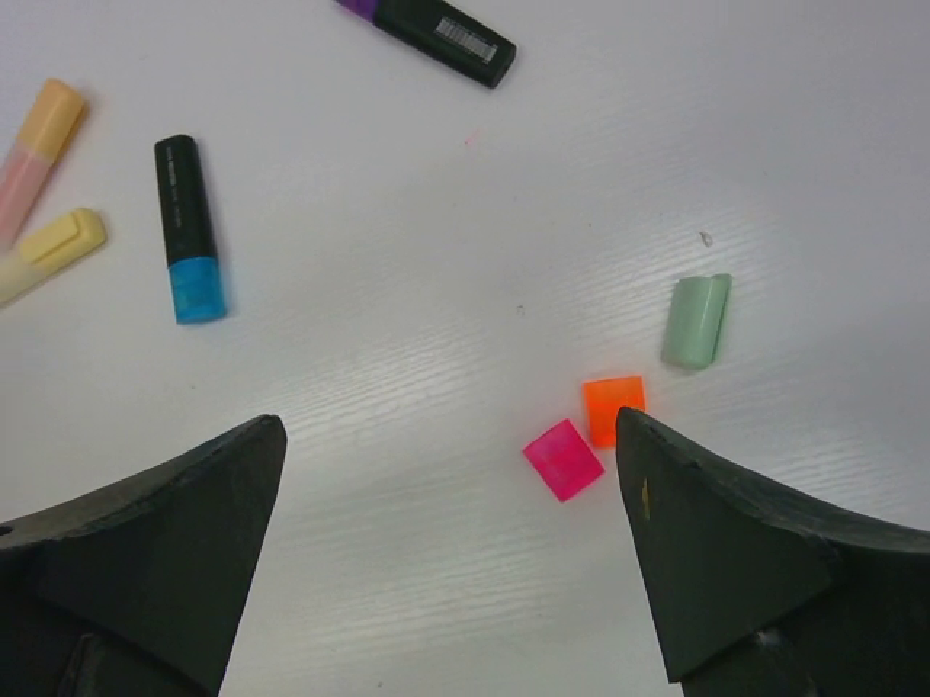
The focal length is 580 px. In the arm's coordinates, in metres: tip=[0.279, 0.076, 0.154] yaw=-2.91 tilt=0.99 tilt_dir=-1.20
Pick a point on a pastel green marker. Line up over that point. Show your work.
Pastel green marker: pixel (699, 301)
Spot straight below the gripper: (518, 419)
Error right in the image ~ 0.083 m
Error up in the image ~ 0.049 m
Image right, in the arm's axes = (cos(yaw), sin(yaw)) = (cos(-2.91), sin(-2.91)) = (-0.973, -0.230)
Image up, in the arm's axes = (-sin(yaw), cos(yaw)) = (0.230, -0.973)
Move = error right * image right + error up * image up = 0.083 * (-0.973, -0.230) + 0.049 * (0.230, -0.973) = (-0.069, -0.067) m
Goal = tip + move = (0.279, 0.076) + (-0.069, -0.067) = (0.210, 0.009) m
Distance to move = sqrt((-0.069)**2 + (-0.067)**2) = 0.096 m
Lined up before the move (within 0.02 m)? 0.096 >= 0.02, so no
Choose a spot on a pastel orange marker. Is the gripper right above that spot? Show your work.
Pastel orange marker: pixel (39, 144)
Spot straight below the gripper: (518, 419)
Error right in the image ~ -0.269 m
Error up in the image ~ 0.161 m
Image right, in the arm's axes = (cos(yaw), sin(yaw)) = (cos(-2.91), sin(-2.91)) = (-0.973, -0.230)
Image up, in the arm's axes = (-sin(yaw), cos(yaw)) = (0.230, -0.973)
Move = error right * image right + error up * image up = -0.269 * (-0.973, -0.230) + 0.161 * (0.230, -0.973) = (0.299, -0.095) m
Goal = tip + move = (0.279, 0.076) + (0.299, -0.095) = (0.578, -0.019) m
Distance to move = sqrt(0.299**2 + (-0.095)**2) = 0.314 m
Lined up (within 0.02 m)? 0.314 >= 0.02, so no
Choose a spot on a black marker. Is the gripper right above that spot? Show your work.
Black marker: pixel (433, 28)
Spot straight below the gripper: (518, 419)
Error right in the image ~ -0.034 m
Error up in the image ~ 0.193 m
Image right, in the arm's axes = (cos(yaw), sin(yaw)) = (cos(-2.91), sin(-2.91)) = (-0.973, -0.230)
Image up, in the arm's axes = (-sin(yaw), cos(yaw)) = (0.230, -0.973)
Move = error right * image right + error up * image up = -0.034 * (-0.973, -0.230) + 0.193 * (0.230, -0.973) = (0.077, -0.180) m
Goal = tip + move = (0.279, 0.076) + (0.077, -0.180) = (0.356, -0.104) m
Distance to move = sqrt(0.077**2 + (-0.180)**2) = 0.196 m
Lined up (within 0.02 m)? 0.196 >= 0.02, so no
